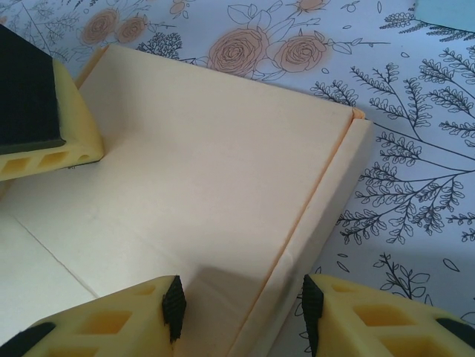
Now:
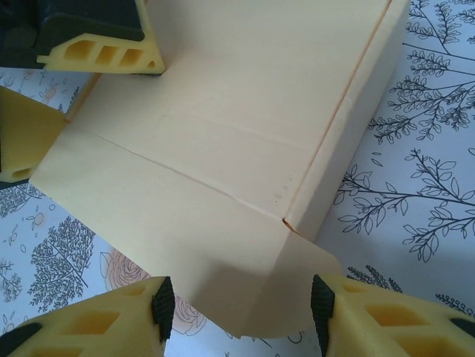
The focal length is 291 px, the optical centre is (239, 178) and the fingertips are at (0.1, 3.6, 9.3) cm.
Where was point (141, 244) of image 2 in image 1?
out of view
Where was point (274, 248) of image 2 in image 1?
out of view
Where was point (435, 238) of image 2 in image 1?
out of view
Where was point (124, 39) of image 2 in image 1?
[36, 150]
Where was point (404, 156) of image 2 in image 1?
[372, 262]
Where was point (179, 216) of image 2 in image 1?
out of view
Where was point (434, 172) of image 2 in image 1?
[406, 286]
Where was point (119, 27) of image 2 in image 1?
[25, 145]
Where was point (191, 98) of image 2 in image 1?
[126, 197]
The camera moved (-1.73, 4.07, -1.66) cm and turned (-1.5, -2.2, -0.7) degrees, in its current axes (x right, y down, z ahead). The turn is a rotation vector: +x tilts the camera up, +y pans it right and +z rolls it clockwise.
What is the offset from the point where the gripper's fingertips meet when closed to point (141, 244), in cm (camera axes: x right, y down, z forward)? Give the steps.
In image 1: out of view, so can't triangulate
Estimated depth ~ 11.3 cm
Right of the camera = (x - centre x) * depth / focal length = (141 - 239) * 11.3 / 291 = -3.8 cm
Down from the camera = (y - centre y) * depth / focal length = (244 - 178) * 11.3 / 291 = 2.6 cm
From the fingertips = (right, down, depth) - fingertips = (-3.8, 2.6, 11.3) - (0.1, 3.6, 9.3) = (-3.9, -1.0, 2.0) cm
Between the fingers? no
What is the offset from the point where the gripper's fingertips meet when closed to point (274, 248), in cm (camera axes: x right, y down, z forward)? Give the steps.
In image 1: out of view, so can't triangulate
Estimated depth ~ 9.5 cm
Right of the camera = (x - centre x) * depth / focal length = (274 - 239) * 9.5 / 291 = 1.1 cm
Down from the camera = (y - centre y) * depth / focal length = (248 - 178) * 9.5 / 291 = 2.3 cm
From the fingertips = (right, down, depth) - fingertips = (1.1, 2.3, 9.5) - (0.1, 3.6, 9.3) = (1.0, -1.3, 0.2) cm
Between the fingers? maybe
